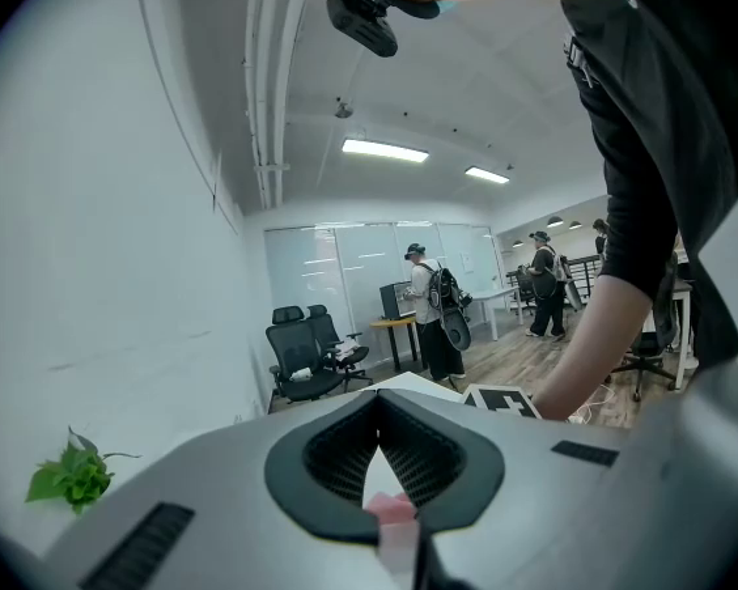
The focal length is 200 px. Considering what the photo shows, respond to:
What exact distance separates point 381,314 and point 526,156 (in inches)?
194.74

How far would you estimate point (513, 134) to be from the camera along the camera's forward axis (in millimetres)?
2701

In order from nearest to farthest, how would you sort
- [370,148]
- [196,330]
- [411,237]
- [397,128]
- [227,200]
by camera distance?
[196,330]
[227,200]
[370,148]
[397,128]
[411,237]

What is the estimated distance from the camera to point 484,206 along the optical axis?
189.40 inches

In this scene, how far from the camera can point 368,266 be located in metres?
3.323

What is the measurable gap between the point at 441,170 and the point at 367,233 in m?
2.190

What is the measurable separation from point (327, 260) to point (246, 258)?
1.208 meters

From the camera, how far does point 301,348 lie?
2042mm

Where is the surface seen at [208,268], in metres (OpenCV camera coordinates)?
(-1.108, -0.184, 1.155)

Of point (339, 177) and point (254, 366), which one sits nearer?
point (254, 366)

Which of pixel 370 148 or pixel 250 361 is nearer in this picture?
pixel 250 361

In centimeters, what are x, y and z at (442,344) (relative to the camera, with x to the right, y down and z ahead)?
(86.6, 58.4, 219.4)

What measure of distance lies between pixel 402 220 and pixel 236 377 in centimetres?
354.6

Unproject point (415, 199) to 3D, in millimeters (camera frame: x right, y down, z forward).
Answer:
(956, -1991, 3825)

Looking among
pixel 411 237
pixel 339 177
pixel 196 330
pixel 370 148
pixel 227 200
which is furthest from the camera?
pixel 411 237

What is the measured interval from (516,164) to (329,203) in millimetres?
4558

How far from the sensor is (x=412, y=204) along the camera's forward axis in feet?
12.415

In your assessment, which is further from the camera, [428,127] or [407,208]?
[407,208]

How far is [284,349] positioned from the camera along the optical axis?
6.359 feet

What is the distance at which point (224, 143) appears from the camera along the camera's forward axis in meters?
1.523

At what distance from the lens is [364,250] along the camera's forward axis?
332.5 centimetres

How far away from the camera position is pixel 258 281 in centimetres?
258.8

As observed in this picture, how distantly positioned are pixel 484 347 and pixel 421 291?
5.477ft
